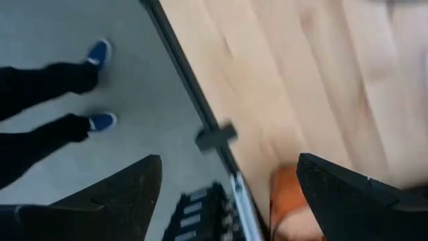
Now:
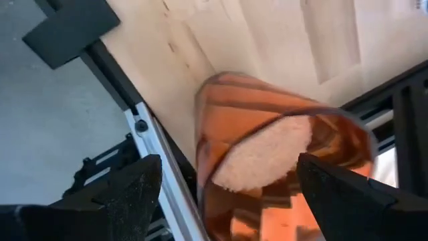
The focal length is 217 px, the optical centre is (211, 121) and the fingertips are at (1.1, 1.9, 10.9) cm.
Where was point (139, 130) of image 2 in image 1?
[236, 188]
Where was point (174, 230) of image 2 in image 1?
out of view
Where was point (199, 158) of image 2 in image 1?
[272, 213]
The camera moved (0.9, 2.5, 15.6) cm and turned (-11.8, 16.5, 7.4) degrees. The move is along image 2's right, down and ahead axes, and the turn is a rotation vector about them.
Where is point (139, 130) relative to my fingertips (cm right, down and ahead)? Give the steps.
Match in image 1: (236, 188)
Lens distortion: small
With the camera's turn undone = (236, 188) rotated by (11.8, -16.5, -7.4) degrees = (179, 142)
Parallax in x = 179 - 139 = 40 px
Pixels from centre = 179 - 211 = -32 px
Depth = (focal length * move right - pixels from centre * move ahead) / parallax = (217 * 0.9 - (-32) * 15.6) / 40 = (195.3 - (-499.2)) / 40 = 694.5 / 40 = 17.4 cm
Right of the camera = (x - centre x) * depth / focal length = (139 - 211) * 17.4 / 217 = -5.8 cm
Down from the camera = (y - centre y) * depth / focal length = (130 - 121) * 17.4 / 217 = 0.7 cm
From the fingertips = (right, down, depth) - fingertips = (-5.8, 0.7, 17.4) - (1.1, 1.9, 10.9) = (-6.9, -1.2, 6.5) cm
Between the fingers? no
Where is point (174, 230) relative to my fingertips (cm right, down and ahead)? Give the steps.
Match in image 1: out of view, so can't triangulate
Depth by eye: about 15.5 cm
Right of the camera = (x - centre x) * depth / focal length = (174 - 211) * 15.5 / 217 = -2.6 cm
Down from the camera = (y - centre y) * depth / focal length = (230 - 121) * 15.5 / 217 = 7.8 cm
From the fingertips = (right, down, depth) - fingertips = (-2.6, 7.8, 15.5) - (1.1, 1.9, 10.9) = (-3.7, 5.9, 4.6) cm
Between the fingers? no
